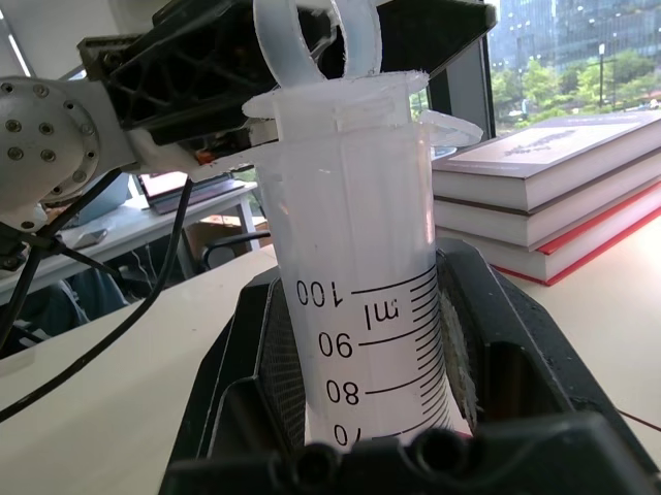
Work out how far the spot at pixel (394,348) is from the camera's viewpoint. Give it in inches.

3.0

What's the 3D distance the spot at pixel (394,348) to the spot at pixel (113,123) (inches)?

6.8

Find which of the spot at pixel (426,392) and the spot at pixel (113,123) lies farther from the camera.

spot at pixel (113,123)

